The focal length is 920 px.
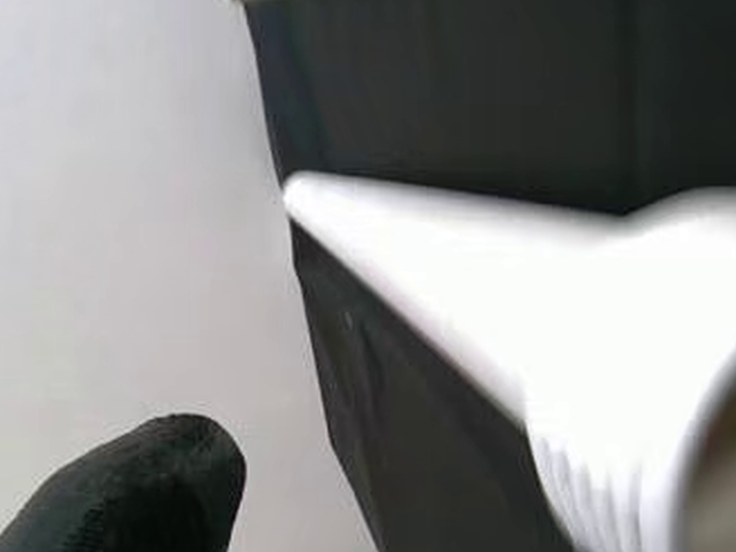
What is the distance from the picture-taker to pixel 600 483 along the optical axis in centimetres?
9.8

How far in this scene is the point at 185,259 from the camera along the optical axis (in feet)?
2.013

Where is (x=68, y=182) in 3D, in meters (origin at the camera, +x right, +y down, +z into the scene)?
(-0.181, -0.056, 0.584)

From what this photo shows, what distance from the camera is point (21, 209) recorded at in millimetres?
585

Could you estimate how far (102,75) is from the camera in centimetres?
56.8

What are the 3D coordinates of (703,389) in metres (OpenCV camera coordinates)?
(0.034, 0.011, 0.088)

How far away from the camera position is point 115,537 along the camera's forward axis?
0.242ft

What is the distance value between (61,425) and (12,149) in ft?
0.605

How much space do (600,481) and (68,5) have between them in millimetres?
525

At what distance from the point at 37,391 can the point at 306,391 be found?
0.582 ft

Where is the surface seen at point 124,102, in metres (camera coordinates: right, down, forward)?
(-0.144, -0.104, 0.575)

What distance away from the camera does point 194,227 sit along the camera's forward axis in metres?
0.609

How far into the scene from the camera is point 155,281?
2.014ft

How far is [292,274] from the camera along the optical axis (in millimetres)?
634

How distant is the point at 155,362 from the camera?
2.071 feet
